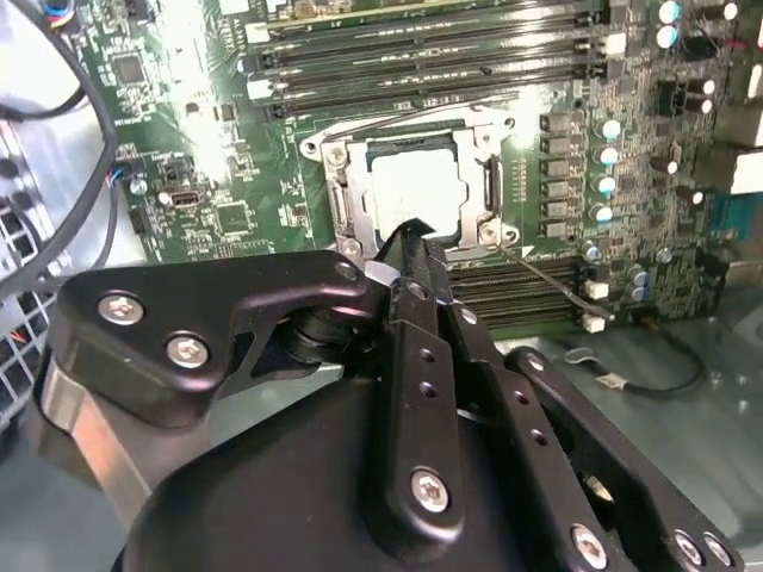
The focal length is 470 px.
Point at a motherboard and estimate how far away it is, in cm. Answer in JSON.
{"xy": [554, 134], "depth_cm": 22.5}
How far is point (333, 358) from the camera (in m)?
0.12
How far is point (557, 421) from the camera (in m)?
0.11
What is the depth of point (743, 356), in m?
0.21
